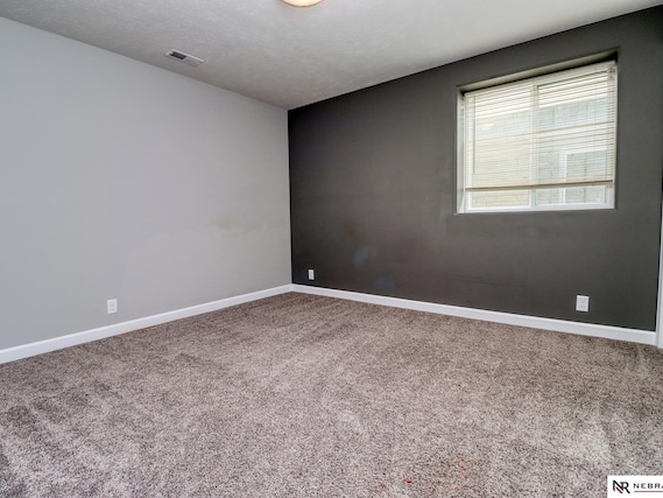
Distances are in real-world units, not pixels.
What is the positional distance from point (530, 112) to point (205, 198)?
131 inches

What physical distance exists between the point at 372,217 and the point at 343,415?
106 inches

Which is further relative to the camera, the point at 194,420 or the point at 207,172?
the point at 207,172

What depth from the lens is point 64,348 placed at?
2.74 metres

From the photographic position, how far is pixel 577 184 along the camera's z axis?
2.99m

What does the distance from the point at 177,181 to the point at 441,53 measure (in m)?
2.83

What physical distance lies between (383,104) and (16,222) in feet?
11.7

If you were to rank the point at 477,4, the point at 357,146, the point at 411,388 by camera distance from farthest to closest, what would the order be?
the point at 357,146
the point at 477,4
the point at 411,388

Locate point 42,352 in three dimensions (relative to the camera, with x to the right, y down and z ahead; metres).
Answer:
(-2.26, 0.81, 2.64)

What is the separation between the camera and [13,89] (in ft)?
8.09

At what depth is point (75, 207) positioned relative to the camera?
110 inches

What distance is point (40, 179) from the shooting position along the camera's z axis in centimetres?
261

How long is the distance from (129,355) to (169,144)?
204cm

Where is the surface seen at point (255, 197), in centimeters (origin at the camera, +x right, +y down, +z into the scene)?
(-96, -65, 436)

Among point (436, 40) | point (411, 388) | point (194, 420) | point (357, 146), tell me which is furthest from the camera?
point (357, 146)

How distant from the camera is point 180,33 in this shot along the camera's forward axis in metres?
2.68

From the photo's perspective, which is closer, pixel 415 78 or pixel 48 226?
pixel 48 226

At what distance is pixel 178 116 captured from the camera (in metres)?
3.50

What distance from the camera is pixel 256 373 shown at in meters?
2.27

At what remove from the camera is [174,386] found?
210 cm

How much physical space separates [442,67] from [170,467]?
12.6ft

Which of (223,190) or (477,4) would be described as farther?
(223,190)

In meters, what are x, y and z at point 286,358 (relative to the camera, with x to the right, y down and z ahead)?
(-0.33, 0.80, 2.52)
